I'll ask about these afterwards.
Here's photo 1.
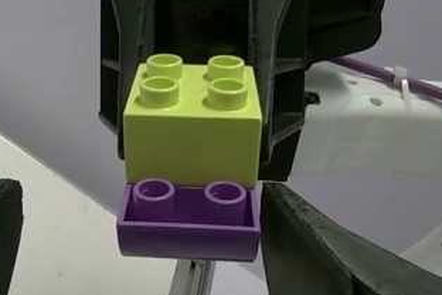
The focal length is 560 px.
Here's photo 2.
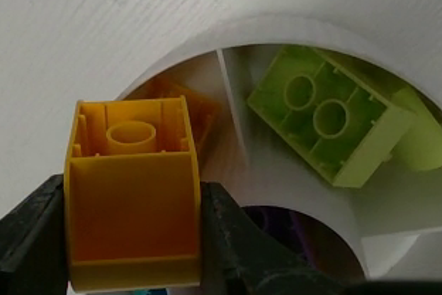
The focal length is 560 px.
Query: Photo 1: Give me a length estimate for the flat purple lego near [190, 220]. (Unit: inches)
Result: It's about 1.2 in long.
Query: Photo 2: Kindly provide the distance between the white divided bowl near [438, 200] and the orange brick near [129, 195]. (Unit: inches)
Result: ~4.4 in
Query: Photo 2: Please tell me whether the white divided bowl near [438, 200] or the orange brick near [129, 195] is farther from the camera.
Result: The white divided bowl sits farther back.
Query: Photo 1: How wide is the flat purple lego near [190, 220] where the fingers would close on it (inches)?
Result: Close to 0.6 in.
